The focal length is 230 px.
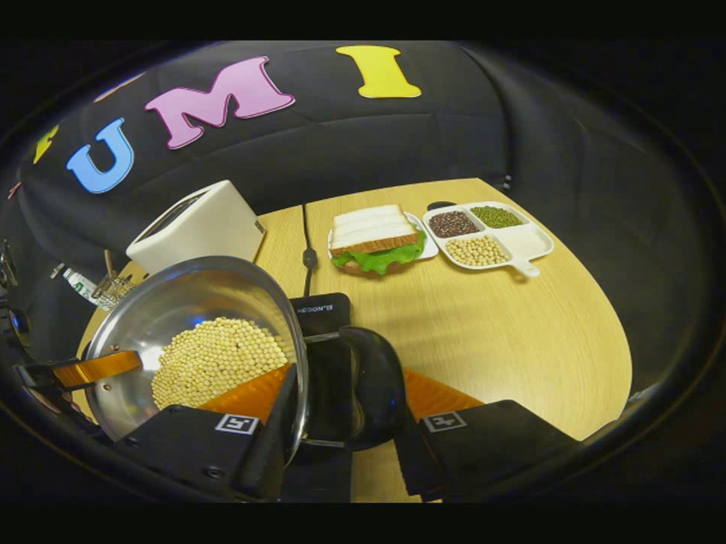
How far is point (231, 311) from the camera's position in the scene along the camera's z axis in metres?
0.197

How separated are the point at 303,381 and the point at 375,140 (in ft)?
1.920

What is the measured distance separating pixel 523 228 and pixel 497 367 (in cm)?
26.3

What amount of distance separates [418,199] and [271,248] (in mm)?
292

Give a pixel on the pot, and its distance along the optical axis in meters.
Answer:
(193, 298), 0.190 meters

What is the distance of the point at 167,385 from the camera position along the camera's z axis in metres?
0.133

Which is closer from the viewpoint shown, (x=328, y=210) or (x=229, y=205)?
(x=229, y=205)

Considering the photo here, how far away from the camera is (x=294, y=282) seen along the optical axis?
29.5 cm

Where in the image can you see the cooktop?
(323, 311)

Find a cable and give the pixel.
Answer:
(306, 253)

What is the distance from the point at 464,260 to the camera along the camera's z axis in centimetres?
25.8

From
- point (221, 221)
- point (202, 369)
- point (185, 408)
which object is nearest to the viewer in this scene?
point (185, 408)

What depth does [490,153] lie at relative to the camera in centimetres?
49.5

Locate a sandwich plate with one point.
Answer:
[376, 238]

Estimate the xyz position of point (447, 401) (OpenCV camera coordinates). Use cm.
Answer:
(4.2, 6.6, 8.3)

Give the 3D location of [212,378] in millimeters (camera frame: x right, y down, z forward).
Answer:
(-133, 107, 149)

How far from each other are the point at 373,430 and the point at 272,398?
0.166 ft

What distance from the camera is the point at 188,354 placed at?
165mm

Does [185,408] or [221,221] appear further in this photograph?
[221,221]

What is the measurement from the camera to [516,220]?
31.0 centimetres

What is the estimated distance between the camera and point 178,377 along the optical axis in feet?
0.470
